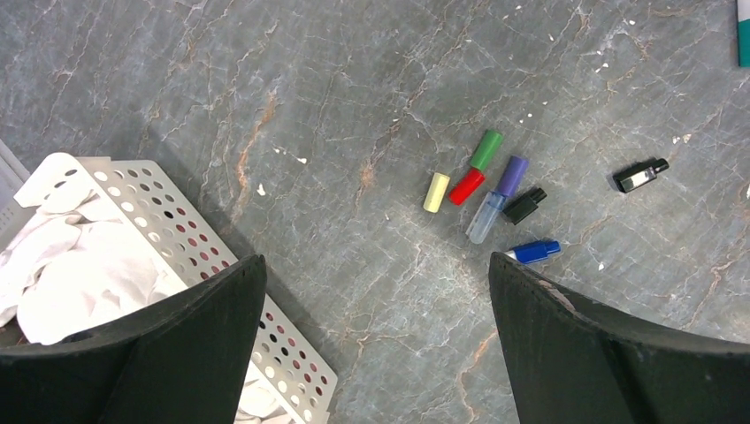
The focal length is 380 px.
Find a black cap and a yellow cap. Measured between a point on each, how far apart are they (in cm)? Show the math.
Black cap: at (519, 209), depth ≈ 29.4 cm
Yellow cap: at (439, 185), depth ≈ 30.1 cm
Offset across the image ≈ 6.4 cm
Depth offset = 30.1 - 29.4 = 0.7 cm
Distance = √(offset across the image² + depth offset²) = √(6.4² + 0.7²) = 6.4 cm
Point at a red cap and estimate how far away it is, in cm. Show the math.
Location: (472, 180)
Edge pixels: (452, 201), (480, 172)
Apparent span = √((480 - 452)² + (201 - 172)²) = 40 px
Real span ≈ 3.1 cm
Distance from the camera = focal length · real span / apparent span = 380 · 3.1 / 40 = 29.4 cm
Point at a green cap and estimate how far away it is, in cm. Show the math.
Location: (491, 143)
Edge pixels: (476, 168), (496, 132)
Apparent span = √((496 - 476)² + (168 - 132)²) = 41 px
Real span ≈ 3.0 cm
Distance from the camera = focal length · real span / apparent span = 380 · 3.0 / 41 = 27.8 cm
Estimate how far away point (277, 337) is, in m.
0.321
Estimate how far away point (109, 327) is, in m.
0.081
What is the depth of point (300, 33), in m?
0.305
